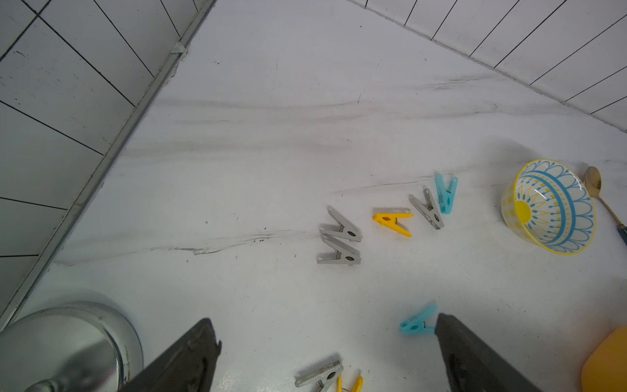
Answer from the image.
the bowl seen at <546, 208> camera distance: 0.332 meters.
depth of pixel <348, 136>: 0.333 meters.
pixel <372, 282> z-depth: 0.293 meters.
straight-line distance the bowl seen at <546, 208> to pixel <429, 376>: 0.288 meters.
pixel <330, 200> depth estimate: 0.309 meters.
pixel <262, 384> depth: 0.256 meters.
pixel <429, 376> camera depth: 0.278 meters.
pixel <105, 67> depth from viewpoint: 0.293 meters.
